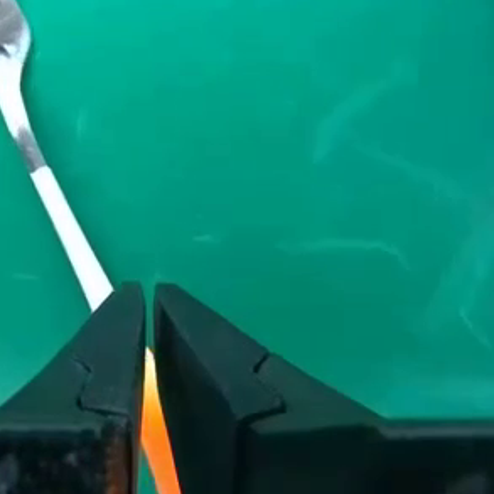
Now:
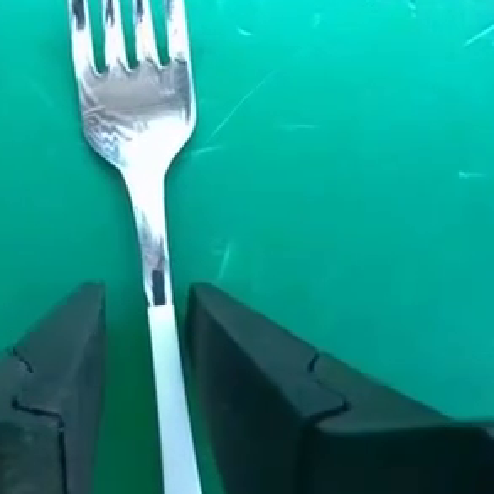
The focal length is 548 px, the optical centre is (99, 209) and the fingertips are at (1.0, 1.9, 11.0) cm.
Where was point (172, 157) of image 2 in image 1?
[22, 68]
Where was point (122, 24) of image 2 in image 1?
out of view
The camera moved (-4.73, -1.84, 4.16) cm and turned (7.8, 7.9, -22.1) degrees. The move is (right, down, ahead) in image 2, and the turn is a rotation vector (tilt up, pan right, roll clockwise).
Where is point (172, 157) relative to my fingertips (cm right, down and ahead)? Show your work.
In image 1: (22, 68)
Lens distortion: small
Corrected for the turn = (22, 68) rotated by (-7.8, -7.9, 22.1) degrees = (-7, 109)
Shift in x = -7 - 172 = -179 px
Pixels from centre = -7 - 99 = -106 px
Depth = (focal length * move right - pixels from centre * move ahead) / shift = (548 * (-4.73) - (-106) * 4.16) / (-179) = (-2592.04 - (-440.96)) / (-179) = -2151.08 / (-179) = 12.0 cm
Right of the camera = (x - centre x) * depth / focal length = (172 - 99) * 12.0 / 548 = 1.6 cm
Down from the camera = (y - centre y) * depth / focal length = (157 - 209) * 12.0 / 548 = -1.1 cm
Offset = (right, down, depth) - fingertips = (1.6, -1.1, 12.0) - (1.0, 1.9, 11.0) = (0.6, -3.0, 1.0) cm
Would the fingertips close on that exact spot? no
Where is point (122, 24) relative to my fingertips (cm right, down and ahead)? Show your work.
In image 1: out of view, so can't triangulate
Estimated depth: about 12.6 cm
Right of the camera = (x - centre x) * depth / focal length = (122 - 99) * 12.6 / 548 = 0.5 cm
Down from the camera = (y - centre y) * depth / focal length = (24 - 209) * 12.6 / 548 = -4.3 cm
Offset = (right, down, depth) - fingertips = (0.5, -4.3, 12.6) - (1.0, 1.9, 11.0) = (-0.5, -6.2, 1.6) cm
Would the fingertips close on that exact spot? no
